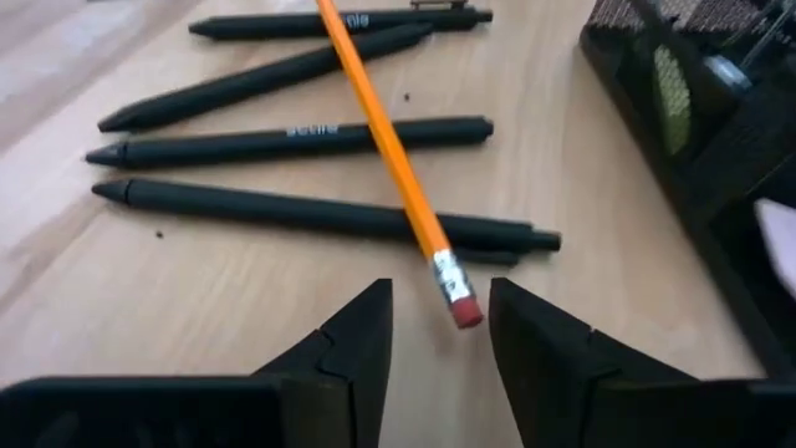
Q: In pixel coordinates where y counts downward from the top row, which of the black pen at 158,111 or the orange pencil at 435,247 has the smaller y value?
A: The black pen
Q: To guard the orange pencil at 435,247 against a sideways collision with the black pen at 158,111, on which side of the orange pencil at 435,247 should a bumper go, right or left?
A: Left
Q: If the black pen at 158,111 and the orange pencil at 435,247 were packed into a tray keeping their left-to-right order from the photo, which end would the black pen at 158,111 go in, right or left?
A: Left
